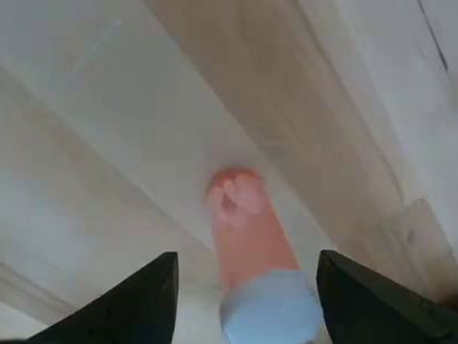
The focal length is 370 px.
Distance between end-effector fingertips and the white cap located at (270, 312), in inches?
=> I'd put it at 0.8 in.
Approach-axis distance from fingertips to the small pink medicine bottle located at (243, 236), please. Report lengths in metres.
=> About 0.007 m along the axis.
